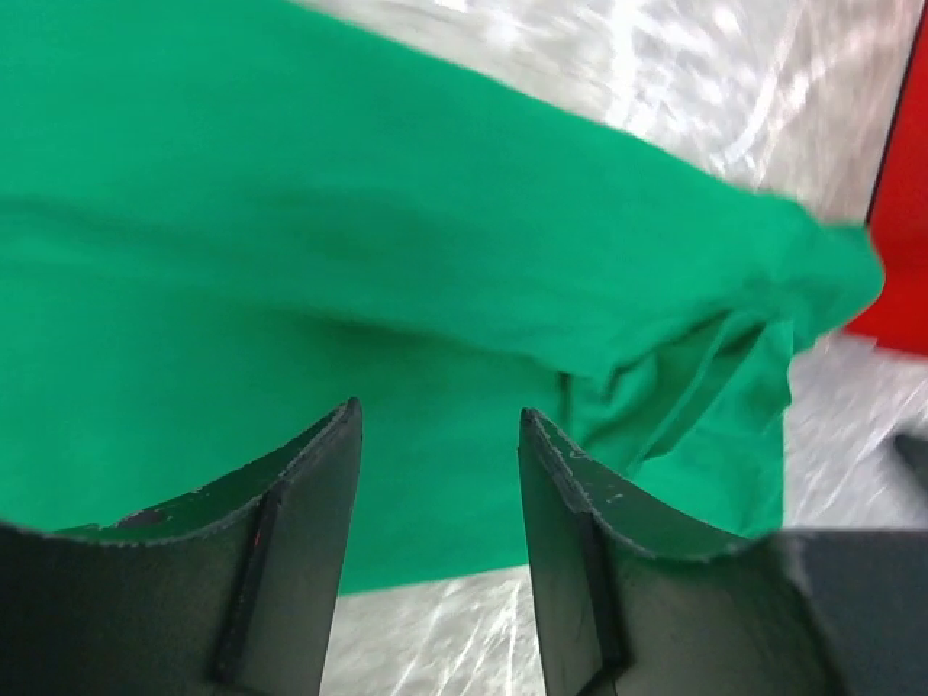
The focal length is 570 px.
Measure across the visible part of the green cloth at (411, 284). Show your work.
Real size ≈ 21.7 cm
Edges: (349, 590), (456, 66)
Apparent size = √((456 − 349)² + (590 − 66)²) = 535 px
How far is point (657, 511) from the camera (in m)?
0.082
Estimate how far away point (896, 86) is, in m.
0.377
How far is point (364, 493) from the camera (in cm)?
23.6
